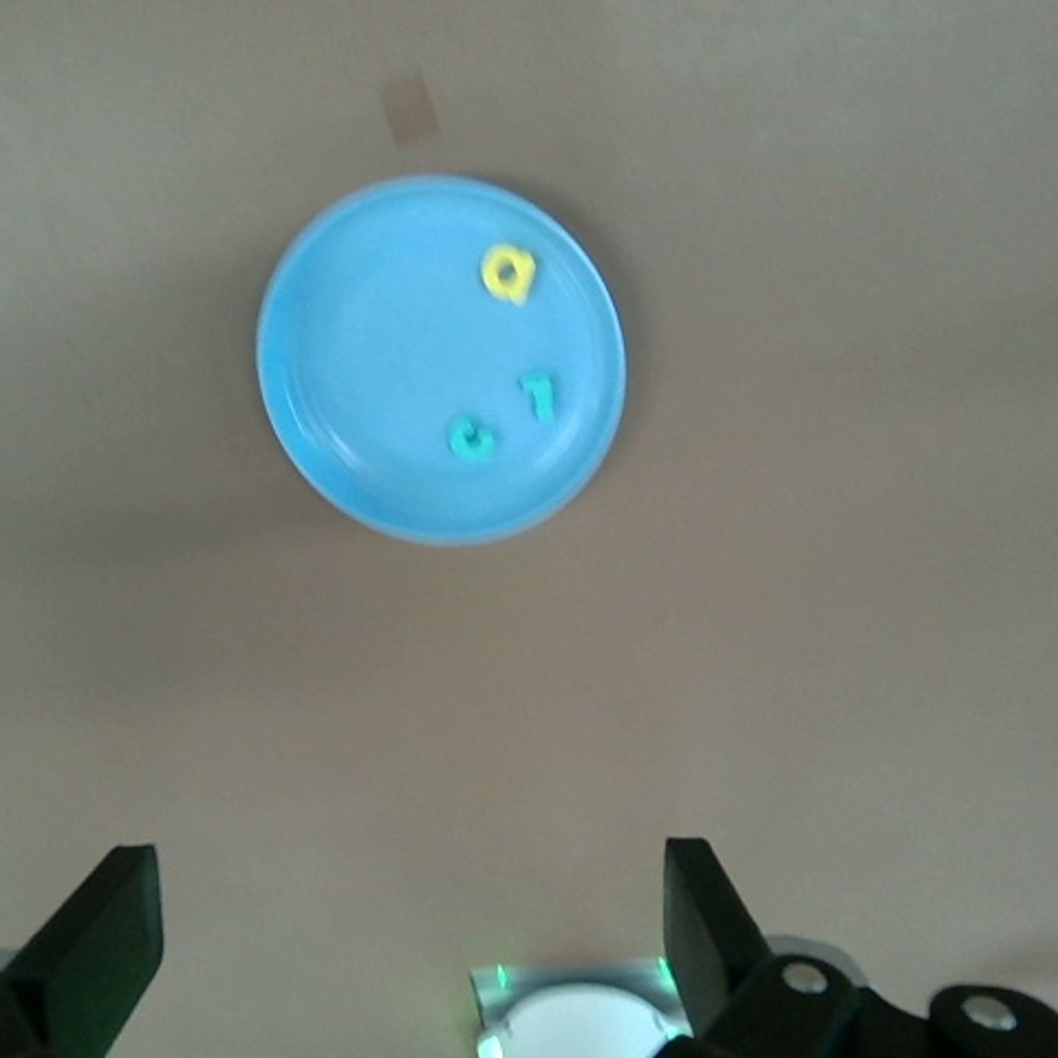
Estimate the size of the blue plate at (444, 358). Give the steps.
Actual size ≈ 19.8 cm
Opposite edges: (441, 177), (441, 543)
Size in pixels = 543 - 177 = 366 px
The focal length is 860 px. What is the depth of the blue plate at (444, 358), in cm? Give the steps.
Distance from the camera = focal length · actual size / size in pixels = 860 · 19.8 / 366 = 46.5 cm
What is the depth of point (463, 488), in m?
0.505
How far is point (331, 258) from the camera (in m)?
0.449
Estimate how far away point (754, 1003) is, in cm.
10.1
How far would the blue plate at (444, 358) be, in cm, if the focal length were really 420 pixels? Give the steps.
Distance from the camera = focal length · actual size / size in pixels = 420 · 19.8 / 366 = 22.7 cm
